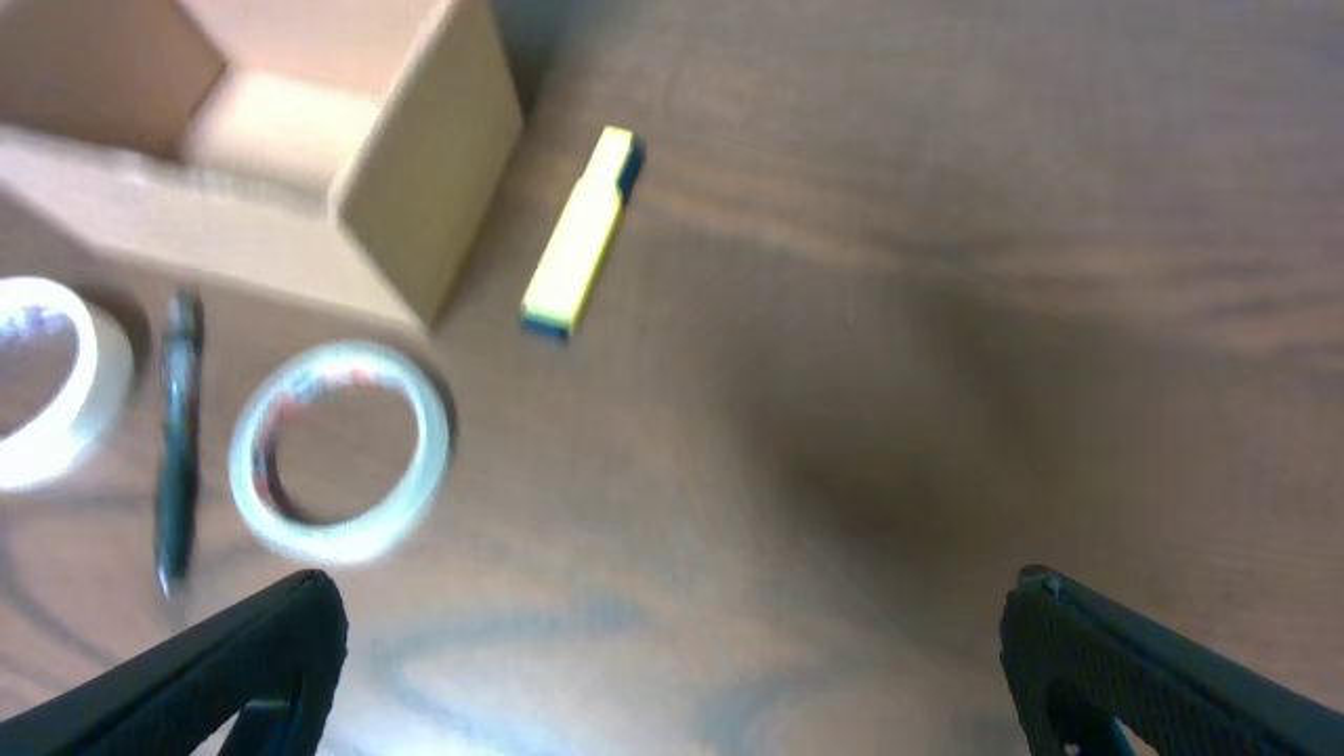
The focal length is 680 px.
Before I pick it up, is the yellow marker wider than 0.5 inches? Yes.
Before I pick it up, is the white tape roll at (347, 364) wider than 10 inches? No.
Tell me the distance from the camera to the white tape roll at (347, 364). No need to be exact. About 13 inches.
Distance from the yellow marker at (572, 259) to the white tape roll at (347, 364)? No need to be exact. About 5 inches.
